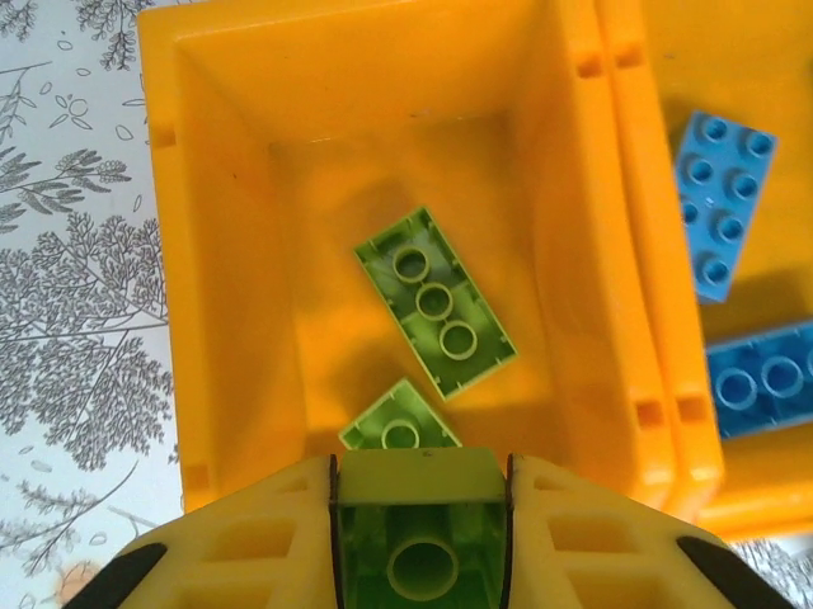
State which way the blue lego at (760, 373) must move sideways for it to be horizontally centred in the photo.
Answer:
Left
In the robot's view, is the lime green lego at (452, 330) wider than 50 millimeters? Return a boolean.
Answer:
False
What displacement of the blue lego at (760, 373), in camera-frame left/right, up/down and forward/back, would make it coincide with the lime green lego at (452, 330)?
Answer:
Left 106 millimeters, then up 15 millimeters, then forward 7 millimeters
